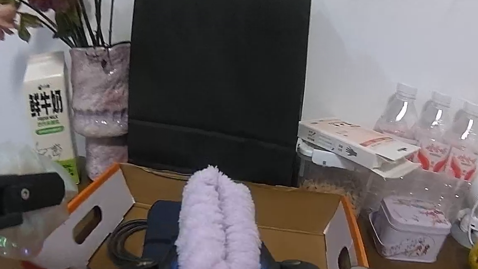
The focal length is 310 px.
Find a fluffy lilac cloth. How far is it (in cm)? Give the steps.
Pixel: (219, 242)
Edges: (176, 247), (259, 258)
Size in the image = √((259 - 176)² + (258 - 247)²) = 84 px
Actual size ≈ 3.1 cm
Depth = focal length × actual size / size in the image = 310 × 3.1 / 84 = 11.4 cm
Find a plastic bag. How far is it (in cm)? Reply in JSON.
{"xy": [18, 159], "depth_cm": 14.2}
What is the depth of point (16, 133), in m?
0.720
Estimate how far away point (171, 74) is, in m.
0.407
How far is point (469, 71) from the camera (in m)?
0.354
